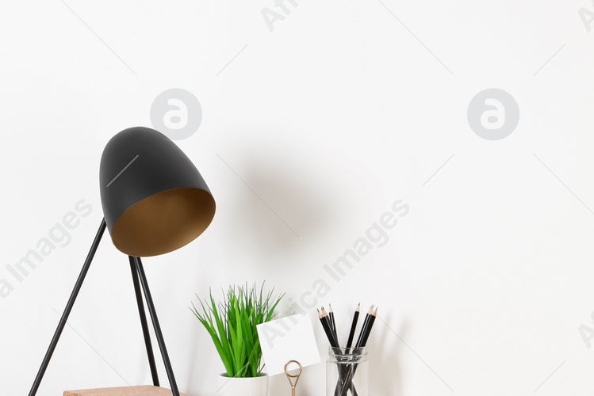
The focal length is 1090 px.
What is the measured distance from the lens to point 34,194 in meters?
2.43

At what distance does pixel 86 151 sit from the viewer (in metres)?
2.40

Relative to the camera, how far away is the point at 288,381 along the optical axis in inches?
88.3

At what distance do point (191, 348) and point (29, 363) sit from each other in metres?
0.39

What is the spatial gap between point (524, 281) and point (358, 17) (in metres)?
0.63

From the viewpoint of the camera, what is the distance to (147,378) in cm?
235

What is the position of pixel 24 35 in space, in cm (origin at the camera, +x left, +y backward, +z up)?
(60, -246, 36)

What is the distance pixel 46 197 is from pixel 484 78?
993mm

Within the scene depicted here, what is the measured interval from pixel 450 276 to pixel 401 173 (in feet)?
0.75

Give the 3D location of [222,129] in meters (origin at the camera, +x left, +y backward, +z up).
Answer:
(0.16, -2.31, 0.14)

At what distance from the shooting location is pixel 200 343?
7.60ft

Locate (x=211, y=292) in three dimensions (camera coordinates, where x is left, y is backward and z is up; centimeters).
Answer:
(18, -231, -20)

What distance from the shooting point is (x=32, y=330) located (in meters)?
2.43

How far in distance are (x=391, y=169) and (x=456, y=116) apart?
0.17m

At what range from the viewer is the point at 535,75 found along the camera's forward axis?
208 cm

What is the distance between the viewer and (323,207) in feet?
7.32

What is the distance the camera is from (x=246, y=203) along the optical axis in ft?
7.55

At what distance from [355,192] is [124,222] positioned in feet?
1.53
